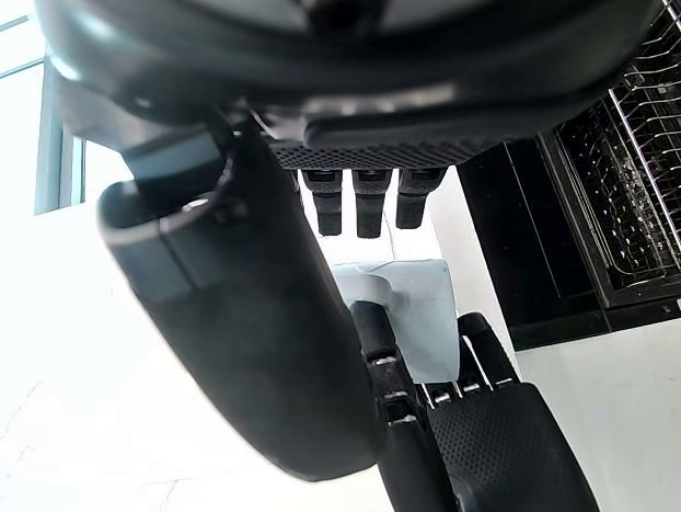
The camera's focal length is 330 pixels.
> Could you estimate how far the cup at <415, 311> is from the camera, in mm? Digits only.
177
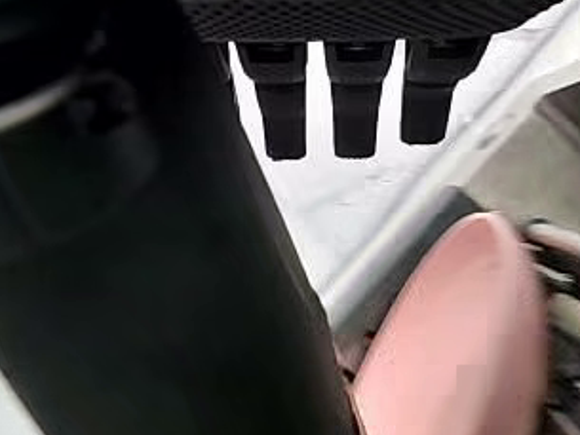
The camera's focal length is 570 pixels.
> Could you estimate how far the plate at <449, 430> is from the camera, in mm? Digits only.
160
